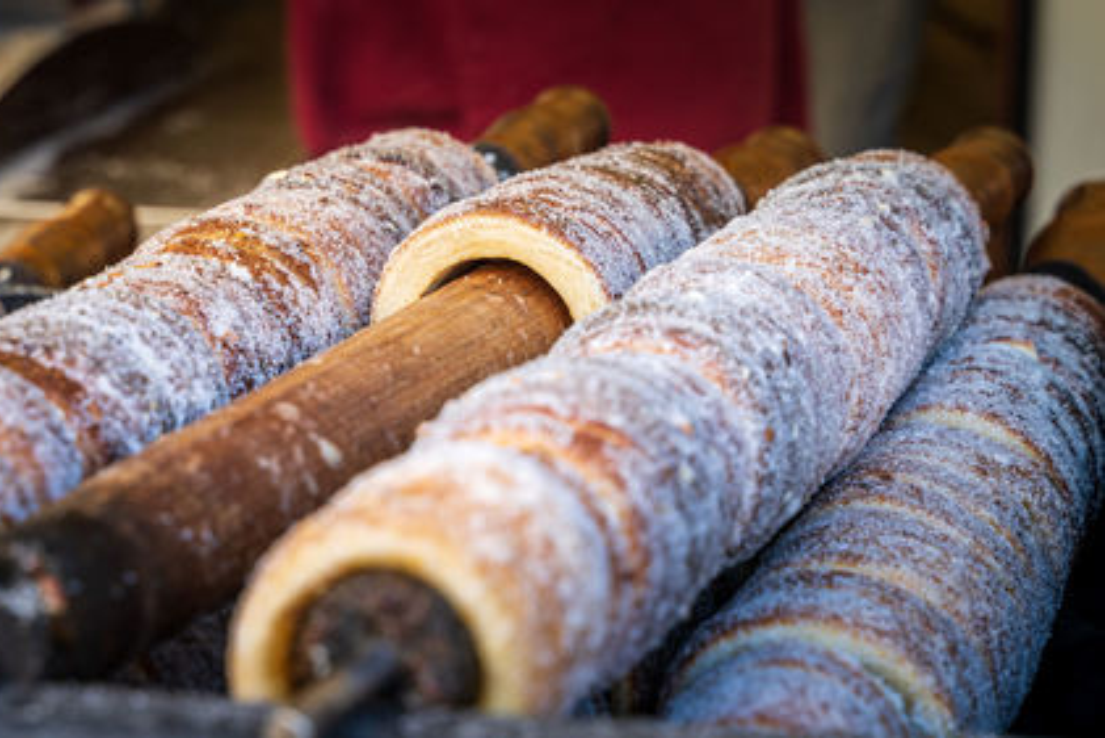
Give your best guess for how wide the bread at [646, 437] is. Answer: The bread at [646, 437]: about 9.2cm.
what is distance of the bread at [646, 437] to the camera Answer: 74.7cm, roughly.
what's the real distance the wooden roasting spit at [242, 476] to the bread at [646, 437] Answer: Somewhere around 13.9cm.
